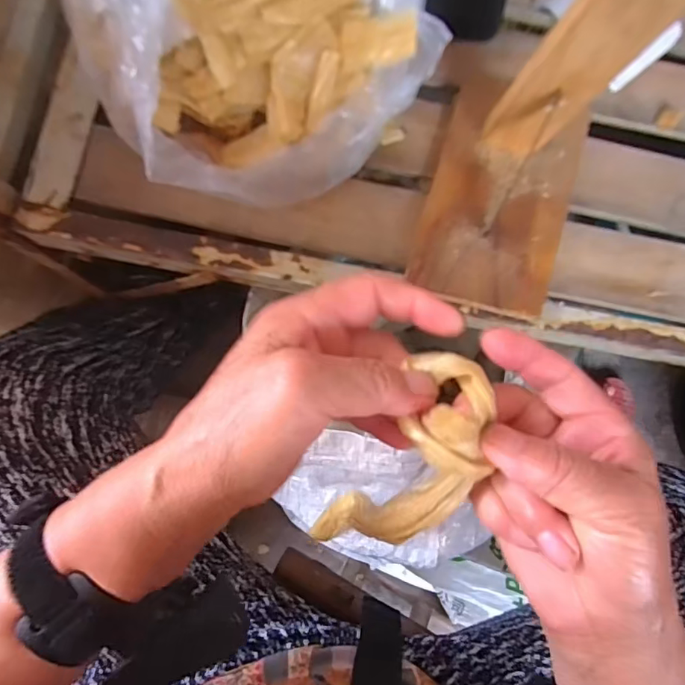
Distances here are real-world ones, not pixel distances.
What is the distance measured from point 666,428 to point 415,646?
55.5 centimetres

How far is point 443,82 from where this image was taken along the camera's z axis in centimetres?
38.9

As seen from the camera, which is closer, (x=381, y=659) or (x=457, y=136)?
(x=381, y=659)

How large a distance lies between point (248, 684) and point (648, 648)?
0.786 feet

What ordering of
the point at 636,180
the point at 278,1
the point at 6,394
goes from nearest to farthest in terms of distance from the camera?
the point at 278,1 < the point at 6,394 < the point at 636,180

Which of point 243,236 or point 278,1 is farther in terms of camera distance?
point 243,236

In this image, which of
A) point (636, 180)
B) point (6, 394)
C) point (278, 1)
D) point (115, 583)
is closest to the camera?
point (115, 583)

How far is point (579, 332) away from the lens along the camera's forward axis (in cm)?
36.3

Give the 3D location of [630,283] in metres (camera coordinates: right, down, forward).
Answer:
(0.221, -0.045, 0.374)

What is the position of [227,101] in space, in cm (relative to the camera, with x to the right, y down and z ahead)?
(-7.4, -15.5, 33.2)

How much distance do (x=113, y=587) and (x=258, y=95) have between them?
29.5 centimetres

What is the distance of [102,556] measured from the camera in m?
0.19

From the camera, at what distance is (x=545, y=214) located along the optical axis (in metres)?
0.36

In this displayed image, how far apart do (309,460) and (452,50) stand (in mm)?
336

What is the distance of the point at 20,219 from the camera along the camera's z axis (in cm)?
35.7

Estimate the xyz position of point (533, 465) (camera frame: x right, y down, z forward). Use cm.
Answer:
(7.0, 4.6, 17.8)

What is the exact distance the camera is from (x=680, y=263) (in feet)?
1.24

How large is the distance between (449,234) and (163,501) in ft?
0.87

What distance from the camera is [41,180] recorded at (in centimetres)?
36.4

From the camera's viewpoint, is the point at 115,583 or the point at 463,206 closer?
the point at 115,583

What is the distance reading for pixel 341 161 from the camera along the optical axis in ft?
1.17

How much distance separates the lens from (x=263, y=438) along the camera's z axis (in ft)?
0.57

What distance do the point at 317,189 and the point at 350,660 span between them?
1.063ft
